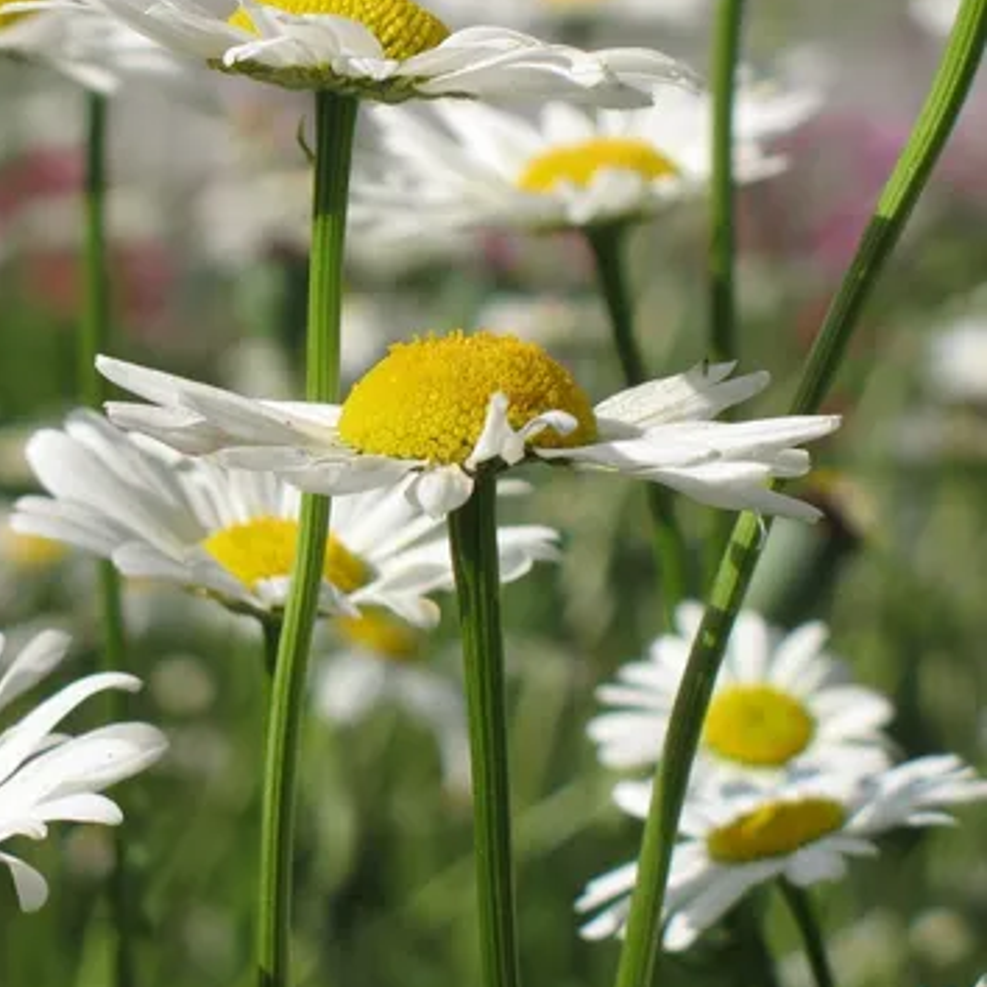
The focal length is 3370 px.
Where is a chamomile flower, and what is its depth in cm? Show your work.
Location: (483, 427)
Endpoints: (110, 411), (835, 427)
Apparent size = √((835 − 110)² + (427 − 411)²) = 725 px
Physical size ≈ 4.7 cm
Depth = focal length × physical size ÷ apparent size = 3370 × 4.7 ÷ 725 = 21.8 cm
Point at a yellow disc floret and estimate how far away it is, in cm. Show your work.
Location: (458, 397)
Endpoints: (341, 411), (581, 388)
Apparent size = √((581 − 341)² + (411 − 388)²) = 241 px
Physical size ≈ 1.6 cm
Depth = focal length × physical size ÷ apparent size = 3370 × 1.6 ÷ 241 = 22.4 cm
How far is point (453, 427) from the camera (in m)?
0.219
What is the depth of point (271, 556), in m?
0.260
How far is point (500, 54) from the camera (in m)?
0.221
